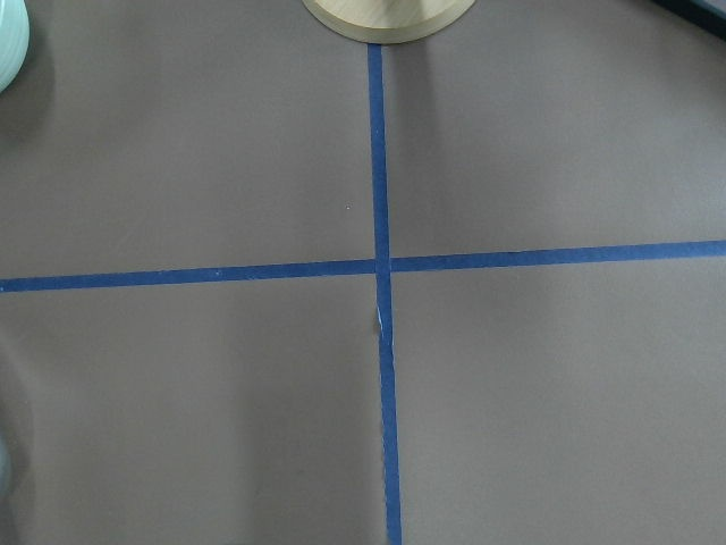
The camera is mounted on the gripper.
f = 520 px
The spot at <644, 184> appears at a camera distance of 351 millimetres.
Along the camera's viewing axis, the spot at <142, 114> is 392 millimetres out.
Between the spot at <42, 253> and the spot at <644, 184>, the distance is 434 millimetres.
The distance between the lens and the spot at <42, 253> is 393 millimetres.
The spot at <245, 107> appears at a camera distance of 384 millimetres.
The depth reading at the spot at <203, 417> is 371 millimetres.
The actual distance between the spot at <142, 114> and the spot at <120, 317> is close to 152 millimetres.
